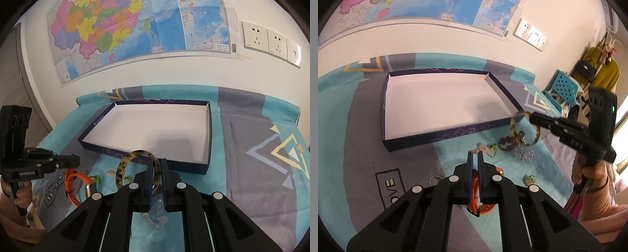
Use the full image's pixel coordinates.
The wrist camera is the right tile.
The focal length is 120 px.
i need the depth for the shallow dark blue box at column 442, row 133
6.7 in

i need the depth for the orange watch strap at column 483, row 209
5.1 in

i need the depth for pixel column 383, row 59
8.7 in

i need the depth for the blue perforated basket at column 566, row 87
26.0 in

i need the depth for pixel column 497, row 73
18.3 in

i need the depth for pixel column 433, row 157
6.5 in

